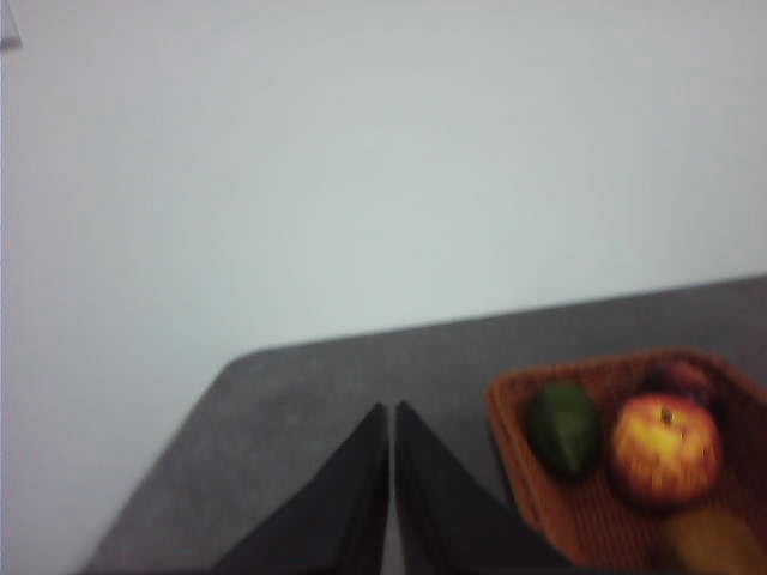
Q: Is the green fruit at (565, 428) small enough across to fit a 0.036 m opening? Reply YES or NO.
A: NO
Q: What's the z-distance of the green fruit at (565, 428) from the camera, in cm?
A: approx. 40.0 cm
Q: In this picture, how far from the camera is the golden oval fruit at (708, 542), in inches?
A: approx. 11.1 in
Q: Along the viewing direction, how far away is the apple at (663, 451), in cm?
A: approx. 34.2 cm
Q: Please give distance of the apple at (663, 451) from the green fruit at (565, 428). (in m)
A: approx. 0.072 m
